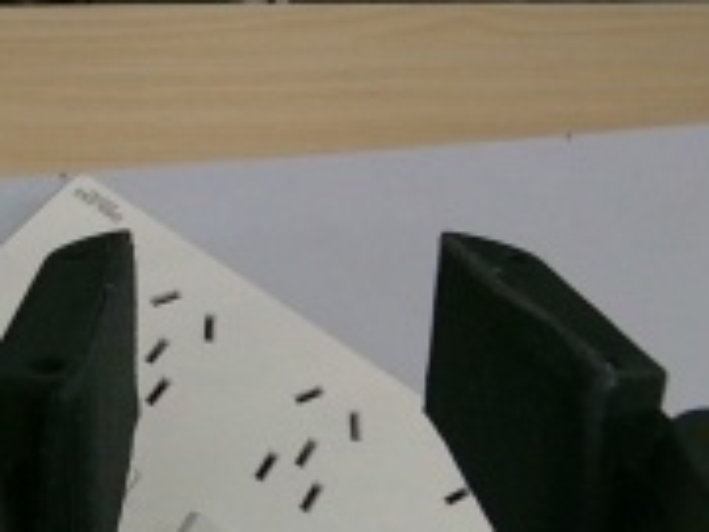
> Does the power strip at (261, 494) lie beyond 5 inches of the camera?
yes
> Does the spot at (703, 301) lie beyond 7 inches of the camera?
yes
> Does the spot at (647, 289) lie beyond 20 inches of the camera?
no
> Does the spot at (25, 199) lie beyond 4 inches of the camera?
yes
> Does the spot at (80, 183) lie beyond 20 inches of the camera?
no
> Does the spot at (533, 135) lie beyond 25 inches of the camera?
no
